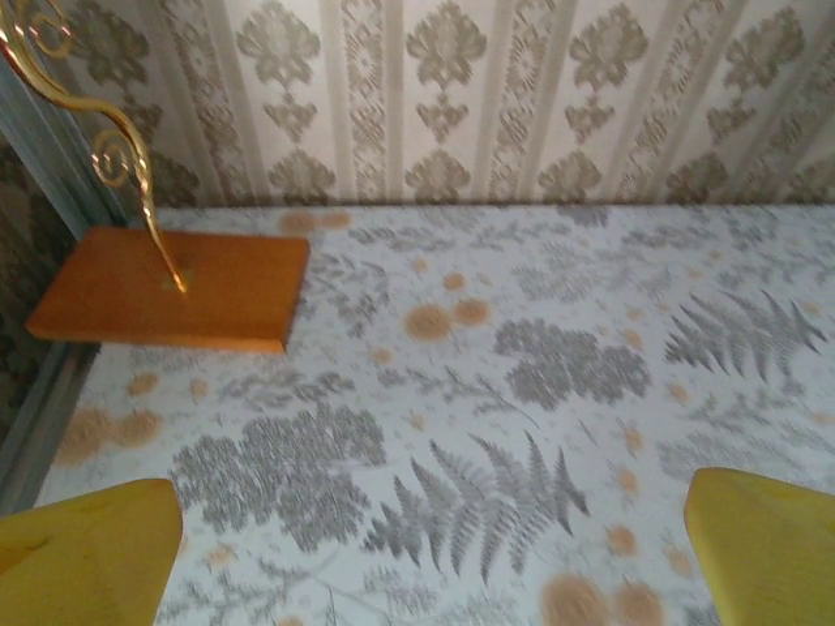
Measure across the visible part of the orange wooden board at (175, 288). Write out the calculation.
Actual size ≈ 21.1 cm
Endpoints: (53, 282), (297, 295)
Size in the image = √((297 - 53)² + (295 - 282)²) = 244 px
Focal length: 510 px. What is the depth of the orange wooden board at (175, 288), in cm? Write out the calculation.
Depth = focal length × actual size / size in the image = 510 × 21.1 / 244 = 44.1 cm
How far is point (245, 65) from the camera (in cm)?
43.5
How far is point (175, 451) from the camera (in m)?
0.366
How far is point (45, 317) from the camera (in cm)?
41.4
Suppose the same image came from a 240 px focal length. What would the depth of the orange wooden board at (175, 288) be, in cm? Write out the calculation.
Depth = focal length × actual size / size in the image = 240 × 21.1 / 244 = 20.8 cm
